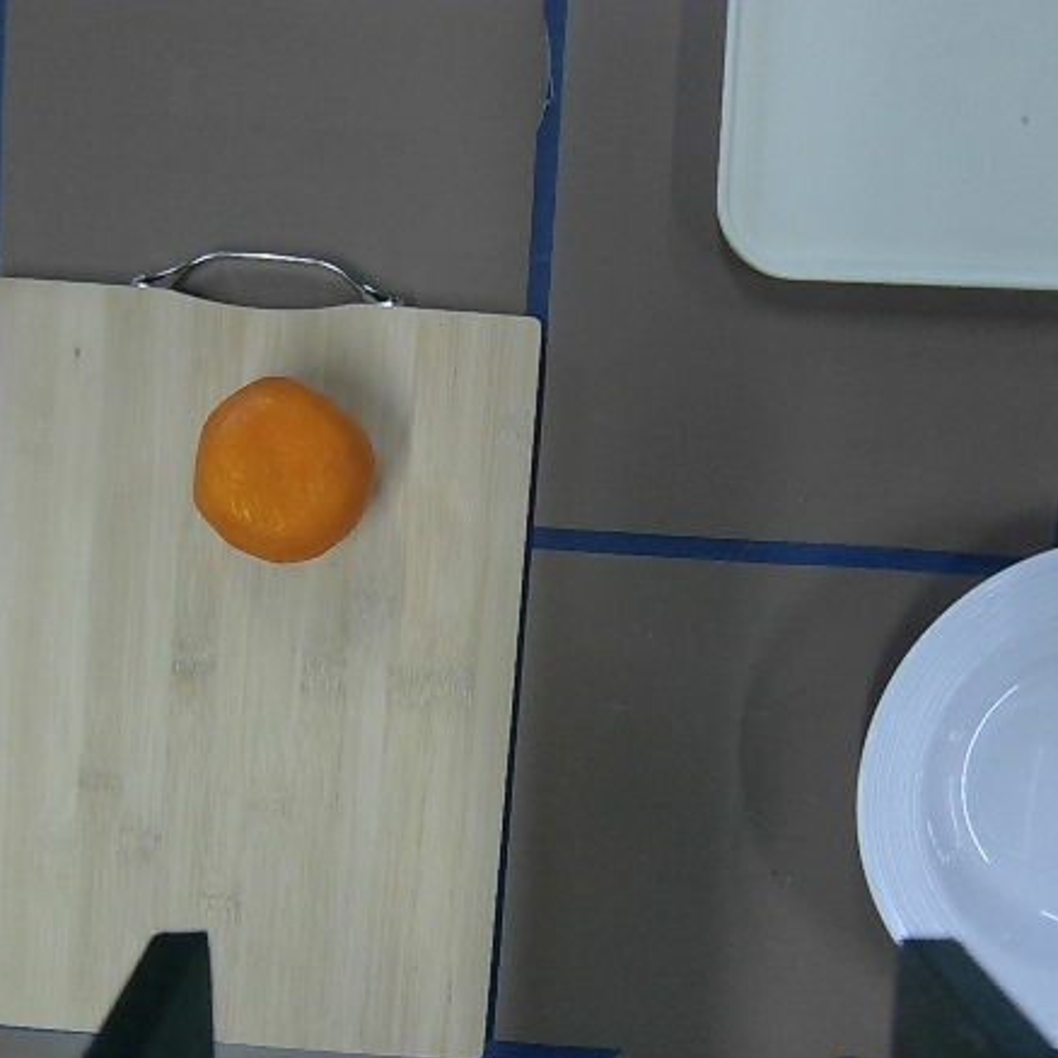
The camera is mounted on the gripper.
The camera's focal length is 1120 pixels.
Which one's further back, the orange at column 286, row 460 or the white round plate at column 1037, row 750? That's the white round plate.
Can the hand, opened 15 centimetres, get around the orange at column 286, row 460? Yes.
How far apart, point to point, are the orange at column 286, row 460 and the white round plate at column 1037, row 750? Close to 35.5 centimetres.
